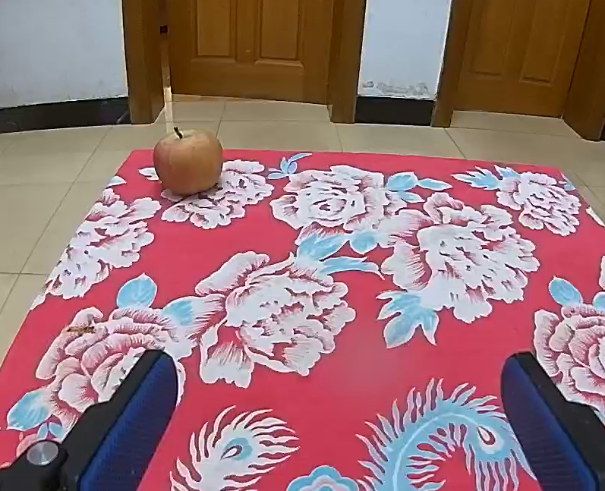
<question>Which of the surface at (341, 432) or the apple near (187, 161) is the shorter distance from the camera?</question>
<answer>surface at (341, 432)</answer>
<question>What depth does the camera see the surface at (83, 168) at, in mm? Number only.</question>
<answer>1627</answer>
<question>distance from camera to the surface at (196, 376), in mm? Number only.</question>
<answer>292</answer>
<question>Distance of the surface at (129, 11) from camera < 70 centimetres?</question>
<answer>No</answer>
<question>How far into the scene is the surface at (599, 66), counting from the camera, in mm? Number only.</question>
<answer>1894</answer>
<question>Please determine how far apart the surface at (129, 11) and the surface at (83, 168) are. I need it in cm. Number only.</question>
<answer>65.7</answer>
